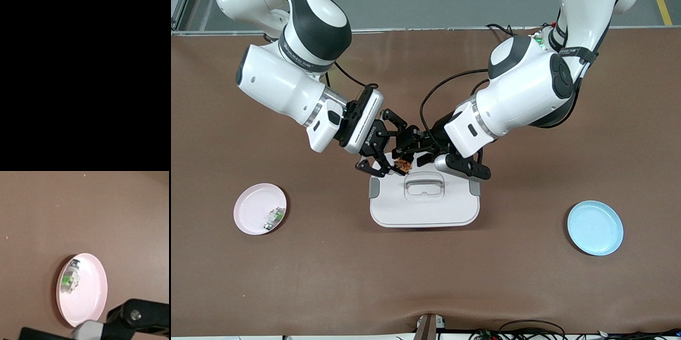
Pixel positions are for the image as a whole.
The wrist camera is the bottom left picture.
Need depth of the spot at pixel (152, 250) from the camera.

About 109.6 centimetres.

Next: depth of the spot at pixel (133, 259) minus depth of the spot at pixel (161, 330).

About 84.0 centimetres further away.

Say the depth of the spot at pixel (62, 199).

Maybe 77.3 centimetres.

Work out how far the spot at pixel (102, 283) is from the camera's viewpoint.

The camera is 86.5 centimetres from the spot at pixel (102, 283).

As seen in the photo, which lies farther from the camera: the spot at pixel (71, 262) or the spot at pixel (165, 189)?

I think the spot at pixel (165, 189).

